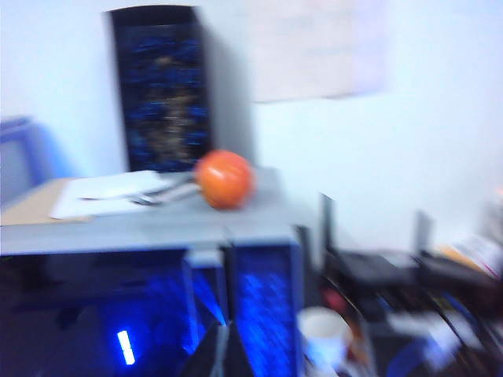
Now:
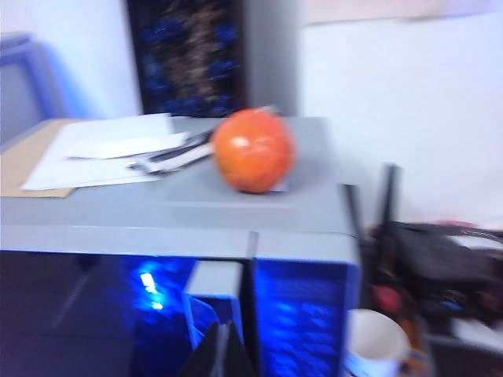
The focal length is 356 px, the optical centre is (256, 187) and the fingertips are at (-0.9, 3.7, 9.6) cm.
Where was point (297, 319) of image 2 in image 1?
[262, 288]
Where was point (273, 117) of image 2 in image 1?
[237, 156]
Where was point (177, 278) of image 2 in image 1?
[174, 265]
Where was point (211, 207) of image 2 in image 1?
[197, 220]
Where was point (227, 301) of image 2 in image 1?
[215, 270]
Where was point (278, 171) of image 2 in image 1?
[243, 191]
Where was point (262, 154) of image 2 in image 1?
[231, 179]
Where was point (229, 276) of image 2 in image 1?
[215, 255]
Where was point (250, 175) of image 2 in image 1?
[223, 194]
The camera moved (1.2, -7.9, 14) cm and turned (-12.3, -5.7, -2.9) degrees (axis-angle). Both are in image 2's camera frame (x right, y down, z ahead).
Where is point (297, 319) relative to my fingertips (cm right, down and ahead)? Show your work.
Same point in image 1: (262, 288)
Lens distortion: small
With the camera's turn undone = (262, 288) rotated by (12.3, 5.7, 2.9) degrees = (294, 210)
Parallax in y = 210 - 319 = -109 px
Pixels from centre = 210 - 187 = 23 px
Depth = (focal length * move down - pixels from centre * move ahead) / parallax = (356 * (-7.9) - 23 * 14) / (-109) = (-2812.4 - 322) / (-109) = -3134.4 / (-109) = 28.8 cm
Right of the camera = (x - centre x) * depth / focal length = (297 - 256) * 28.8 / 356 = 3.3 cm
Down from the camera = (y - centre y) * depth / focal length = (319 - 187) * 28.8 / 356 = 10.7 cm
Offset = (right, down, depth) - fingertips = (3.3, 10.7, 28.8) - (-0.9, 3.7, 9.6) = (4.2, 7.0, 19.2) cm
Between the fingers? no
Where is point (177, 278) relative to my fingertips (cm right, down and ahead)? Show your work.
Same point in image 1: (174, 265)
Lens distortion: small
With the camera's turn undone = (174, 265) rotated by (12.3, 5.7, 2.9) degrees = (210, 183)
Parallax in y = 183 - 278 = -95 px
Pixels from centre = 183 - 187 = -4 px
Depth = (focal length * move down - pixels from centre * move ahead) / parallax = (356 * (-7.9) - (-4) * 14) / (-95) = (-2812.4 - (-56)) / (-95) = -2756.4 / (-95) = 29.0 cm
Right of the camera = (x - centre x) * depth / focal length = (177 - 256) * 29.0 / 356 = -6.4 cm
Down from the camera = (y - centre y) * depth / focal length = (278 - 187) * 29.0 / 356 = 7.4 cm
Offset = (right, down, depth) - fingertips = (-6.4, 7.4, 29.0) - (-0.9, 3.7, 9.6) = (-5.5, 3.7, 19.4) cm
Between the fingers? no
